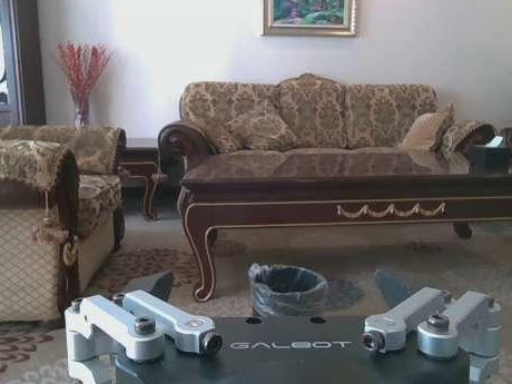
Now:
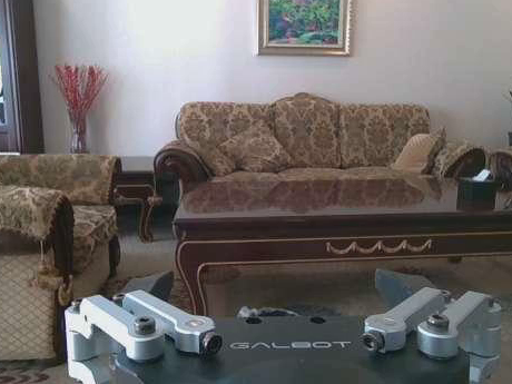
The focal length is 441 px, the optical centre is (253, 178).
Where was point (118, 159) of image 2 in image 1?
[122, 131]
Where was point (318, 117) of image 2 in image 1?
[324, 97]
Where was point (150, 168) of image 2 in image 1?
[155, 145]
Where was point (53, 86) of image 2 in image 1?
[56, 66]
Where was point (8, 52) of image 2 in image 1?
[10, 32]
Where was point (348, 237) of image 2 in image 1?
[359, 200]
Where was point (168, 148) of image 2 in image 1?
[173, 124]
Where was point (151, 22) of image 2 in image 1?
[155, 2]
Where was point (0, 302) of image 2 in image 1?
[4, 260]
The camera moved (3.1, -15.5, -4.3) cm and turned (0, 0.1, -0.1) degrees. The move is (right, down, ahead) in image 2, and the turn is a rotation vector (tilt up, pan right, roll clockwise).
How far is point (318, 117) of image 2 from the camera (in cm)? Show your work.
Match in image 1: (324, 97)
Lens distortion: small
With the camera's turn undone = (324, 97) rotated by (0, -0.1, 0.1) degrees = (323, 97)
Shift in y = 97 - 117 = -20 px
Pixels from centre = 97 - 178 = -81 px
Depth = (focal length * move down - pixels from centre * move ahead) / shift = (441 * (-15.5) - (-81) * (-4.3)) / (-20) = (-6835.5 - 348.3) / (-20) = -7183.8 / (-20) = 359.2 cm
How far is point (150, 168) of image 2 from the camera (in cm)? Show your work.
Match in image 1: (155, 145)
Lens distortion: small
With the camera's turn undone = (155, 145) rotated by (0, -0.1, 0.1) degrees = (154, 145)
Shift in y = 145 - 168 = -23 px
Pixels from centre = 145 - 178 = -33 px
Depth = (focal length * move down - pixels from centre * move ahead) / shift = (441 * (-15.5) - (-33) * (-4.3)) / (-23) = (-6835.5 - 141.9) / (-23) = -6977.4 / (-23) = 303.4 cm
